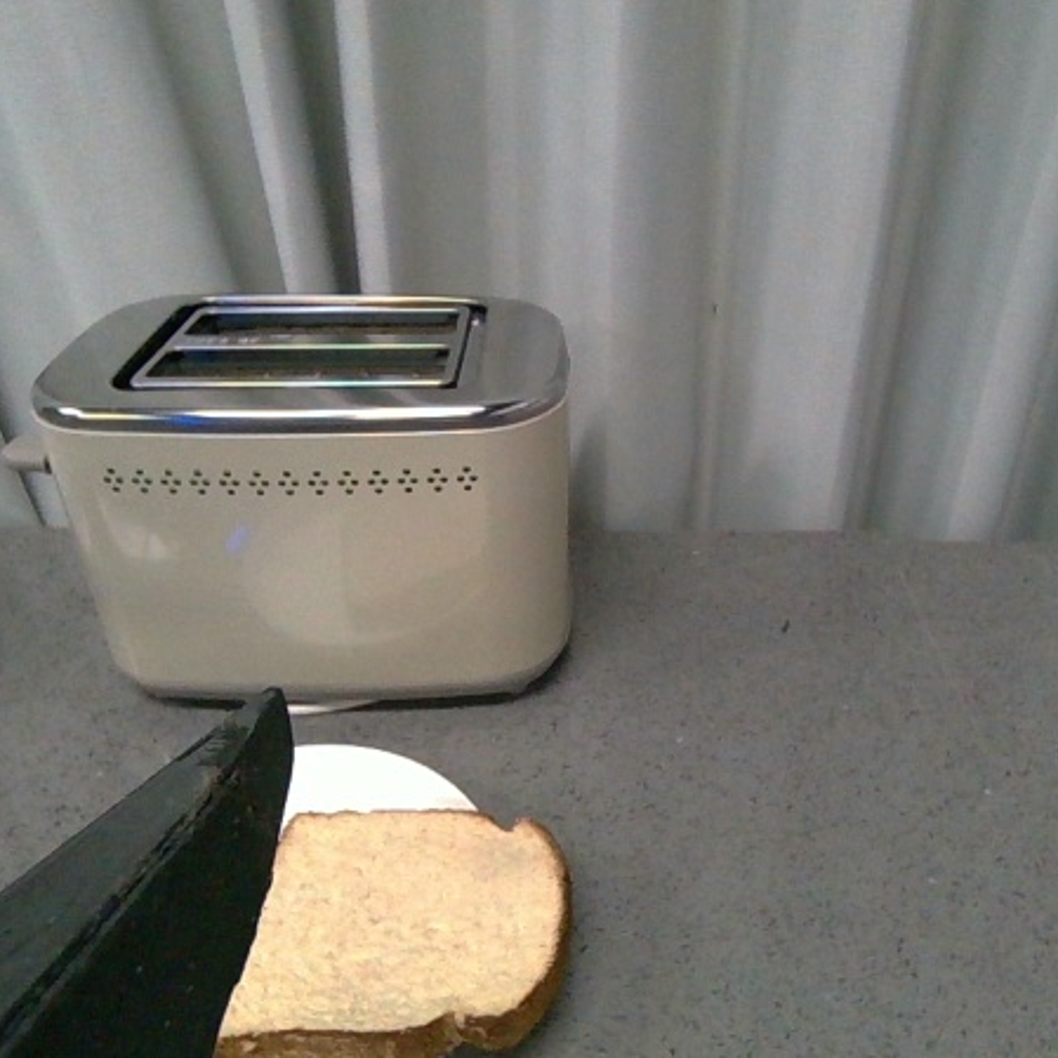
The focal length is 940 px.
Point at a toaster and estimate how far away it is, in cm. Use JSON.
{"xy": [314, 486], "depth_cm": 42.6}
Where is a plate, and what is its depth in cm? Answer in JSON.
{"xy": [335, 776], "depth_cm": 45.0}
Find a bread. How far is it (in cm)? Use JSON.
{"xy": [415, 927], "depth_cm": 36.6}
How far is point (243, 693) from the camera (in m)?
0.496
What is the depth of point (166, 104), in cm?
53.5
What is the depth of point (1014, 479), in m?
0.671
